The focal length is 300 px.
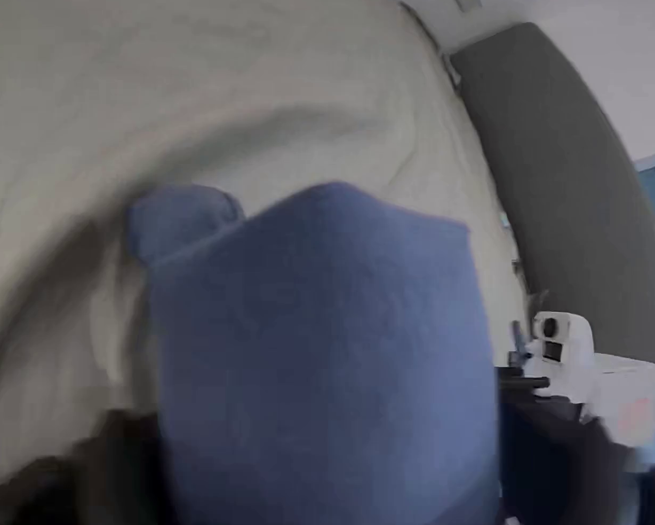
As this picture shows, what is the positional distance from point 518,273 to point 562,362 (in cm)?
68.8

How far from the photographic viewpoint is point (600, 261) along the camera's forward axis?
24.64 inches

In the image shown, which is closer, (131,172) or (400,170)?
(131,172)

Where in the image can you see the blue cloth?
[321,384]

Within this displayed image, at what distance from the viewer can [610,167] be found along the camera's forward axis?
62.5cm

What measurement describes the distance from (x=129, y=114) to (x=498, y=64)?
1.388 meters

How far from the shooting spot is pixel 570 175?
71.9 centimetres

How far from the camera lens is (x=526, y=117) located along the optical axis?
848mm

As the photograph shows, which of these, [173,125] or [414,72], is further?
[414,72]

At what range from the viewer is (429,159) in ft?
1.161

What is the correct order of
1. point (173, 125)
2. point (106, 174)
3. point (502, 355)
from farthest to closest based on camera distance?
point (502, 355), point (173, 125), point (106, 174)

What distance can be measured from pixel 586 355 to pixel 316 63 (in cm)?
29.6

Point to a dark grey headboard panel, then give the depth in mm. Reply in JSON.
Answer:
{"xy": [589, 210], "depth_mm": 667}

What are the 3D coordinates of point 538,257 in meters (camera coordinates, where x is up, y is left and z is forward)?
(0.019, -0.634, 0.767)

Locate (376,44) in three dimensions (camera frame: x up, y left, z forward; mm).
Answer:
(311, -61, 356)

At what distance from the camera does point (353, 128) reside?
22.1cm

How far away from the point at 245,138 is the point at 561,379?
0.242 metres

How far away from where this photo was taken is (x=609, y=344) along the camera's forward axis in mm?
562

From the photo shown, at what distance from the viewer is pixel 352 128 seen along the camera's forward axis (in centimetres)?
21.9
